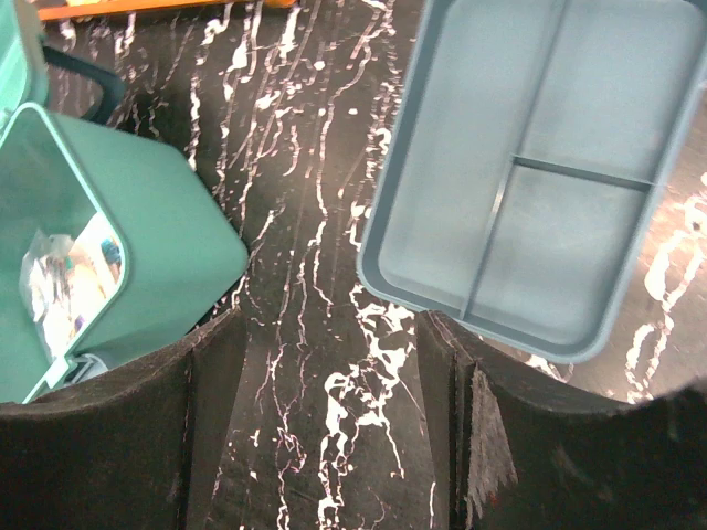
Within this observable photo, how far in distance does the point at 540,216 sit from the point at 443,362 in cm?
19.2

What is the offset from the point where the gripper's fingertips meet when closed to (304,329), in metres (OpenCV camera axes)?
(-0.032, 0.032, 0.200)

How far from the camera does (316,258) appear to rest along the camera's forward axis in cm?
34.2

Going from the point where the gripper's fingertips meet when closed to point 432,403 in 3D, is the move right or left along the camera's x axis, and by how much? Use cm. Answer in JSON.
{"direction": "right", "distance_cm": 3.0}

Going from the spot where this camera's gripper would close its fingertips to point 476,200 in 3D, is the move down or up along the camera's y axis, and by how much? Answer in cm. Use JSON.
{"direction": "up", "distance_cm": 6.2}

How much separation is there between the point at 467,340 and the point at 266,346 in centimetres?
28.1

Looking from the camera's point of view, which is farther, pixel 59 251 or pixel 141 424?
pixel 59 251

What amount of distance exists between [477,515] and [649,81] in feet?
0.86

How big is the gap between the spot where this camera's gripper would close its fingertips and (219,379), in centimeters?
4.5

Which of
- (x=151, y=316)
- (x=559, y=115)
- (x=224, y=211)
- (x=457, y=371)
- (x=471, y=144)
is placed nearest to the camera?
(x=457, y=371)

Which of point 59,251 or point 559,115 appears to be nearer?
point 559,115

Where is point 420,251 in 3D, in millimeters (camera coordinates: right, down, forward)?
(46, -12, 303)

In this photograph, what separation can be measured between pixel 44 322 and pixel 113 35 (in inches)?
11.37

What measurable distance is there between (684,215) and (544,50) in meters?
0.13

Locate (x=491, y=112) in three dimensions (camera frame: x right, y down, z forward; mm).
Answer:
(88, -101, 278)

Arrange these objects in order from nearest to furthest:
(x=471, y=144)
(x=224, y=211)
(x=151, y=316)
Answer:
(x=471, y=144), (x=151, y=316), (x=224, y=211)

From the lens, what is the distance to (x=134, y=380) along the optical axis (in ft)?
0.27

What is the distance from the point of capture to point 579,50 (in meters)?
0.26

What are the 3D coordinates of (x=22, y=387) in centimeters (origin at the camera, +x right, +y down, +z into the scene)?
(-28.1, 10.0, 36.4)

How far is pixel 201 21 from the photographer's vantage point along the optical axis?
1.253 ft

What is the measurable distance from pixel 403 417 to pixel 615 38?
10.86 inches

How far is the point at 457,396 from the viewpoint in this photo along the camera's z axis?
97 mm

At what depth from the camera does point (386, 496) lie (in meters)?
0.33

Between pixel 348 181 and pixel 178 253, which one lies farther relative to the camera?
pixel 348 181

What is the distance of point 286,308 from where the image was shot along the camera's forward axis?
14.00 inches

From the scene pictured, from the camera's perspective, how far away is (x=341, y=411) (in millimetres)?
338

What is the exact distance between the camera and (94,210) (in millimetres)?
409
